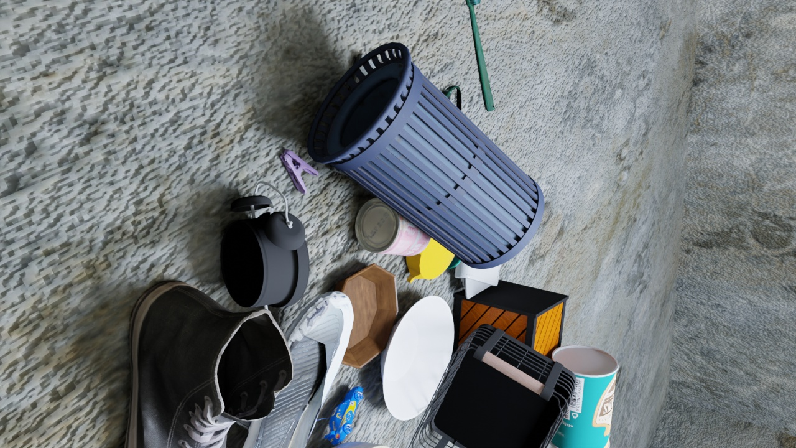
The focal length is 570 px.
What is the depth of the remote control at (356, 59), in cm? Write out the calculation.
Edge pixels: (355, 55), (340, 175)
Real span across the view ≈ 13.6 cm
Apparent span = √((355 − 340)² + (175 − 55)²) = 121 px
Depth = focal length × real span / apparent span = 570 × 13.6 / 121 = 64.1 cm
